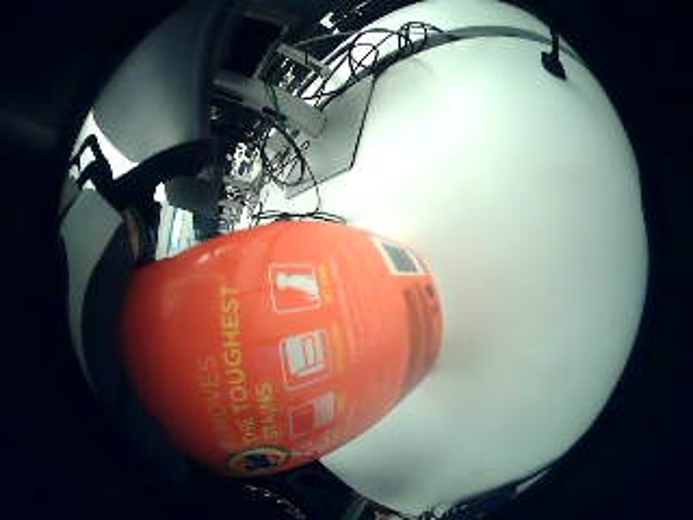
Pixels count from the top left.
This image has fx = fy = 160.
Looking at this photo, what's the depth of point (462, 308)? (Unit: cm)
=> 10.2 cm.
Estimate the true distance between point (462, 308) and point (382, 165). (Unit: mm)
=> 171 mm.
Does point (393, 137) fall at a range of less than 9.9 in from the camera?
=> Yes.
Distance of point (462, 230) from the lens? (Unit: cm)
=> 11.1 cm.
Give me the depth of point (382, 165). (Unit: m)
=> 0.181 m.
